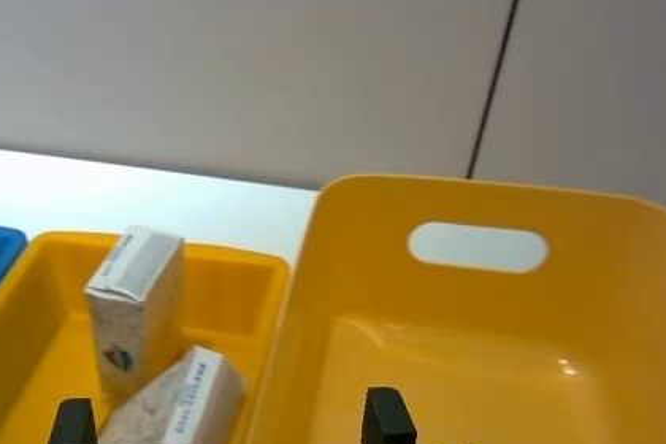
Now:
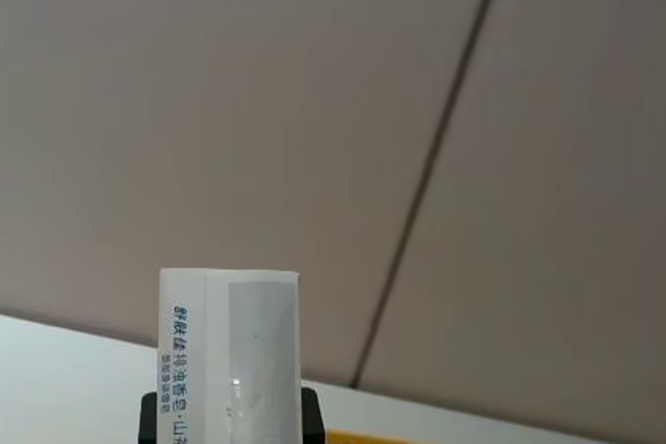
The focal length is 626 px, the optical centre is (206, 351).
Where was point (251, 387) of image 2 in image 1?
out of view
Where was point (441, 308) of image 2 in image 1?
[542, 111]
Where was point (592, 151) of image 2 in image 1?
out of view
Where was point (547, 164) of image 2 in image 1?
out of view
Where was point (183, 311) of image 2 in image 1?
out of view
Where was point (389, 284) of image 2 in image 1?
[488, 92]
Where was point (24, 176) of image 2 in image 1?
[147, 30]
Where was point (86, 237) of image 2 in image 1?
[202, 84]
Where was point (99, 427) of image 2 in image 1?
hidden
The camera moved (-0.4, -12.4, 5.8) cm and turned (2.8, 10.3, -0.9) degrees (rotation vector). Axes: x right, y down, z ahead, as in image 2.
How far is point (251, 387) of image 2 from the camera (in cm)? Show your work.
Match in image 1: out of view, so can't triangulate
Estimated depth: about 15.0 cm
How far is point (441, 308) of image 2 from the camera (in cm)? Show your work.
Match in image 1: (542, 111)
Lens distortion: small
Corrected for the turn = (542, 111) rotated by (-2.8, -10.3, 0.9) degrees = (407, 166)
Shift in y = 166 - 308 = -142 px
Pixels from centre = 166 - 351 = -185 px
Depth = (focal length * move down - pixels from centre * move ahead) / shift = (626 * (-12.4) - (-185) * 5.8) / (-142) = (-7762.4 - (-1073)) / (-142) = -6689.4 / (-142) = 47.1 cm
